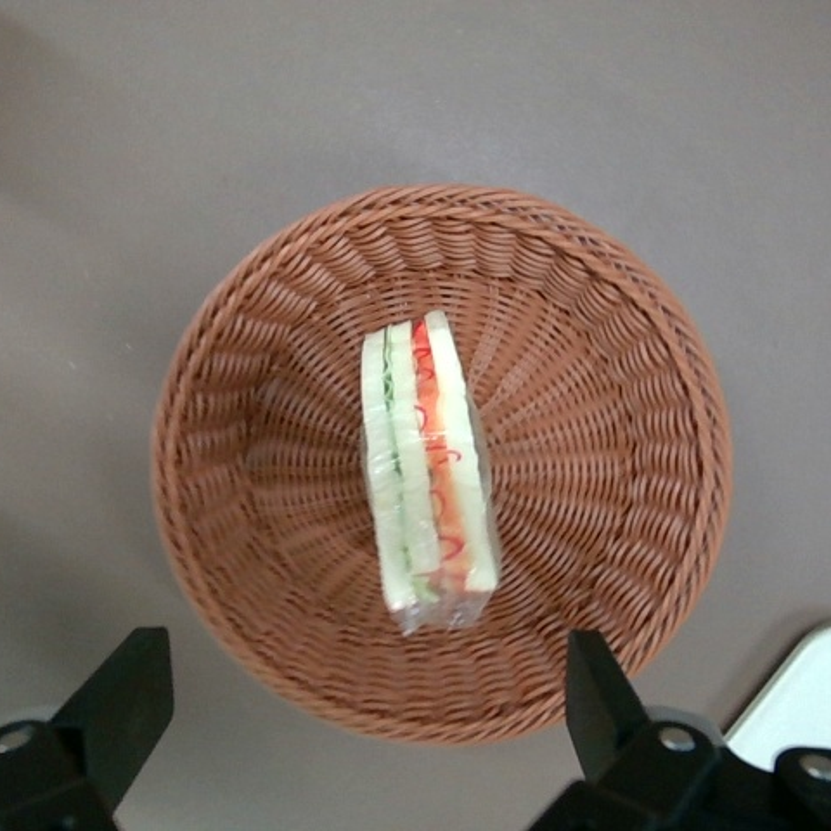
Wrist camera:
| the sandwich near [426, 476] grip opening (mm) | 53 |
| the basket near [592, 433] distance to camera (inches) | 14.6 |
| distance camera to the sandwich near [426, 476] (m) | 0.290 |
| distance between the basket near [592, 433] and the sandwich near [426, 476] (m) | 0.123 |
